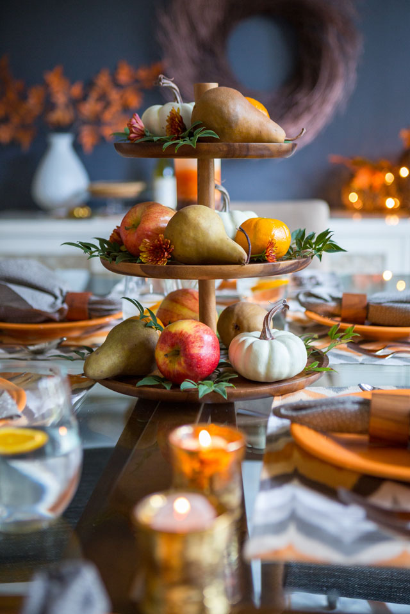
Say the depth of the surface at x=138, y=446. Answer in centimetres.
114.8 cm.

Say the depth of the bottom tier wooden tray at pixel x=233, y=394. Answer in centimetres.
125.6 cm.

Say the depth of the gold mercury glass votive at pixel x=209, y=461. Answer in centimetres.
93.5 cm.

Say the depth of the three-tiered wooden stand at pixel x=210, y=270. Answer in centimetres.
127.9 cm.

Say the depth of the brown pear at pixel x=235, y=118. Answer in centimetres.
130.8 cm.

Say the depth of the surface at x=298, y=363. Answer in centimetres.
129.8 cm.

